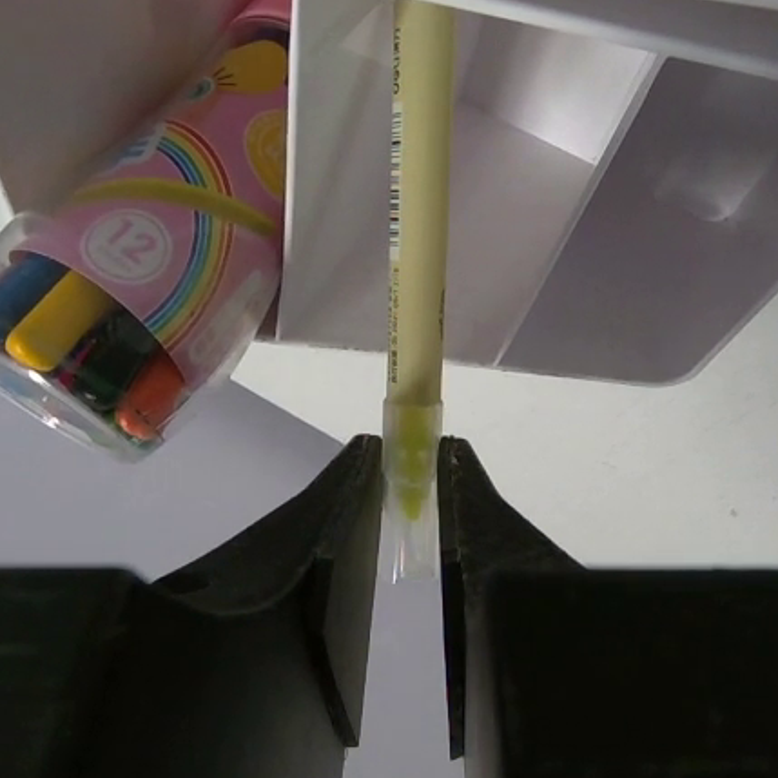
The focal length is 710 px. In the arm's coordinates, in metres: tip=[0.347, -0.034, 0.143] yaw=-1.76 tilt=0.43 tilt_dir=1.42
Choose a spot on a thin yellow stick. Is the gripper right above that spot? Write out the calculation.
Thin yellow stick: at (423, 26)
Spot straight below the gripper: (410, 453)
Error right in the picture ~ -0.015 m
Error up in the picture ~ 0.068 m
Picture right, in the arm's axes = (cos(yaw), sin(yaw)) = (cos(-1.76), sin(-1.76)) = (-0.188, -0.982)
Picture up, in the arm's axes = (-sin(yaw), cos(yaw)) = (0.982, -0.188)
Move = error right * picture right + error up * picture up = -0.015 * (-0.188, -0.982) + 0.068 * (0.982, -0.188) = (0.070, 0.002) m
Target = tip + move = (0.347, -0.034) + (0.070, 0.002) = (0.417, -0.032) m
Distance to move = sqrt(0.070**2 + 0.002**2) = 0.070 m
Lined up (within 0.02 m)? 0.070 >= 0.02, so no
